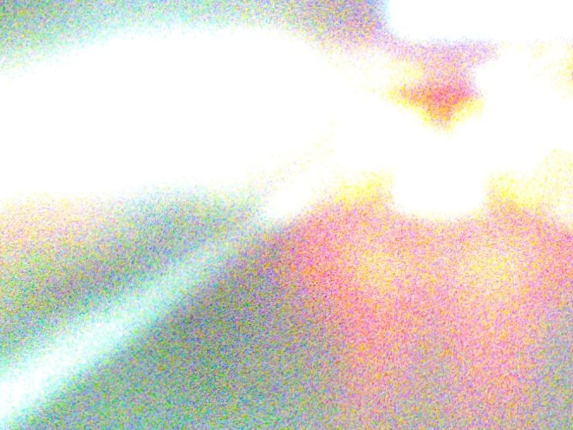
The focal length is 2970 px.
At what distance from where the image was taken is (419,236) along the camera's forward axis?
2867cm

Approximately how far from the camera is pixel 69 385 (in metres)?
15.6

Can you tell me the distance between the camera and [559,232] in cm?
2876

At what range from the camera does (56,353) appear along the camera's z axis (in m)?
16.8

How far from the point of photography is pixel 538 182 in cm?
2875

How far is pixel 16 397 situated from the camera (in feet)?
48.6

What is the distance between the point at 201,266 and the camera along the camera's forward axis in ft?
84.6
